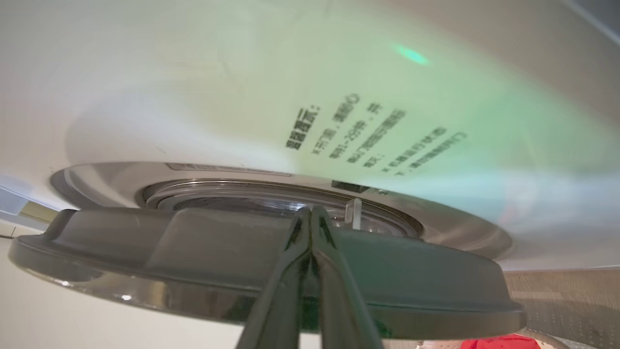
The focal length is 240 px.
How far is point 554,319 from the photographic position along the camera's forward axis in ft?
1.123

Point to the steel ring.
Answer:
(459, 232)
